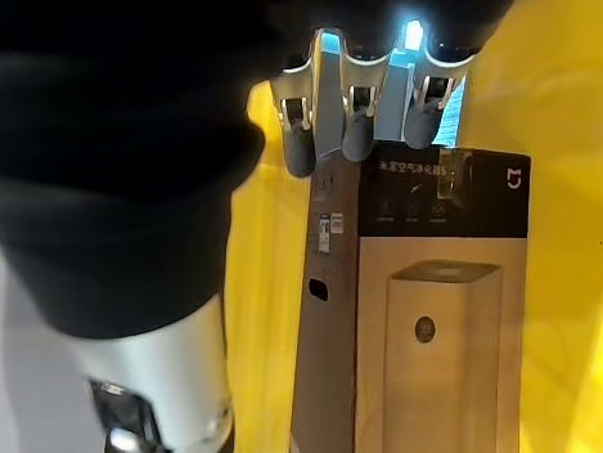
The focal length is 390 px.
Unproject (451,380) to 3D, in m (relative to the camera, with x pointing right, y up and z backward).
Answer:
(0.187, -0.191, -0.475)

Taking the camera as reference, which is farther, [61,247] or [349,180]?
[349,180]

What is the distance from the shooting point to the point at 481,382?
495 mm

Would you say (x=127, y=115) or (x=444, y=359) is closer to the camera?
(x=127, y=115)

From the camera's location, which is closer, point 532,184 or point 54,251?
point 54,251

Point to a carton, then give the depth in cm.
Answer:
(417, 344), 45.2 cm

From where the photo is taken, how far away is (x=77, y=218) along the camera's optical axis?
0.06 metres

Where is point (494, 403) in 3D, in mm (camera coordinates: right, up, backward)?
(259, -237, -508)

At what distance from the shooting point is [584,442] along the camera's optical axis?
45.3 centimetres

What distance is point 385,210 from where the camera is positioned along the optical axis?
1.387 ft

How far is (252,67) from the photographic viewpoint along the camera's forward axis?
0.06 metres

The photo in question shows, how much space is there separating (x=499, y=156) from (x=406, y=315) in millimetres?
237

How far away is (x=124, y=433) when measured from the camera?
0.285ft

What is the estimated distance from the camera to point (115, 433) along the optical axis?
0.289 ft

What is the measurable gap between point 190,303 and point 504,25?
0.67 m

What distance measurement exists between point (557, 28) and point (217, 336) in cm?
60.6

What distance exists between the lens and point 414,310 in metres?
0.45
